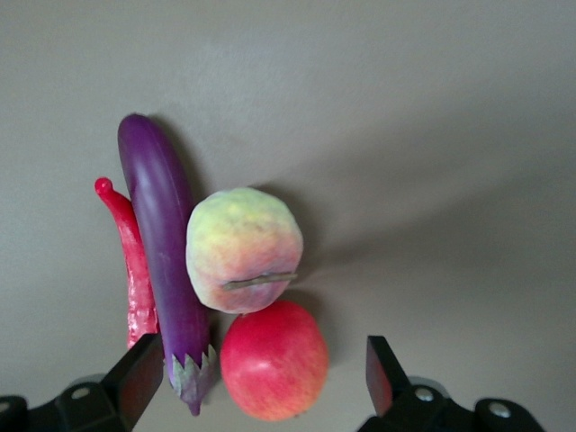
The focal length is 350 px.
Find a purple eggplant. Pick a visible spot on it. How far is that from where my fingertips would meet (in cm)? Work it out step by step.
Where the fingertips would meet: pixel (267, 344), depth ≈ 16.4 cm
Purple eggplant: pixel (158, 188), depth ≈ 23.0 cm
Ahead = object depth - fingertip depth = 23.0 - 16.4 = 6.6 cm
Right of the fingertips ≈ -7.6 cm
Down from the fingertips ≈ -7.9 cm
Distance = sqrt(ahead^2 + right^2 + down^2) = sqrt(6.6^2 + (-7.6)^2 + (-7.9)^2) = 12.8 cm
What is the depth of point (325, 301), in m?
0.278
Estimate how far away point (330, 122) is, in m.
0.244
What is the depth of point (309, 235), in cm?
26.6
